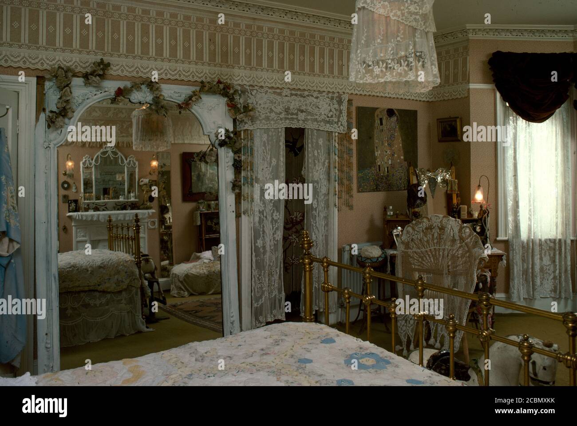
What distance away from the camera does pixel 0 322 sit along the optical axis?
3.89 meters

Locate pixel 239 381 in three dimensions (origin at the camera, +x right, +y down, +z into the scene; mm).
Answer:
(-226, 774, 2301)

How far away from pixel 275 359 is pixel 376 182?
395 centimetres

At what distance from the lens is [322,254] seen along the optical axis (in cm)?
569

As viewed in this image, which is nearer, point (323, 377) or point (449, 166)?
point (323, 377)

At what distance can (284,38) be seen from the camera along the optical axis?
216 inches

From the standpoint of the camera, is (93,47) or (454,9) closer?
(93,47)

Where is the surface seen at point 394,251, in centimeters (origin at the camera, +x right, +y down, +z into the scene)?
(120, 43, 565)

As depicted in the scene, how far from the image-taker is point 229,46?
515 centimetres

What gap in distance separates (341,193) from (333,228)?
0.43 meters

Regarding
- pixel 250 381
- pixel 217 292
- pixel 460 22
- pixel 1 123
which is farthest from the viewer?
pixel 460 22

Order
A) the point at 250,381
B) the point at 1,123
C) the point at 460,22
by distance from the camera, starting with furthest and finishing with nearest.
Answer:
the point at 460,22 > the point at 1,123 > the point at 250,381

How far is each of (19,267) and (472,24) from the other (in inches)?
216

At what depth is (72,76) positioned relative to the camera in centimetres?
436

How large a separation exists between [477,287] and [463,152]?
189 centimetres

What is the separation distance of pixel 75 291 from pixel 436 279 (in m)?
3.17

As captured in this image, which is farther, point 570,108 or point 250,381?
point 570,108

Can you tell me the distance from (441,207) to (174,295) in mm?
3556

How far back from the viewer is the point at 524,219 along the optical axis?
623cm

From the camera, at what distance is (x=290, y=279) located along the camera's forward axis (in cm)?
621

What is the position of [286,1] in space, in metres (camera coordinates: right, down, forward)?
(-0.03, -2.22, 5.22)

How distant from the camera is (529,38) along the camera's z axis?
6.14 meters

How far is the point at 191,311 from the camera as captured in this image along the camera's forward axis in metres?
4.86
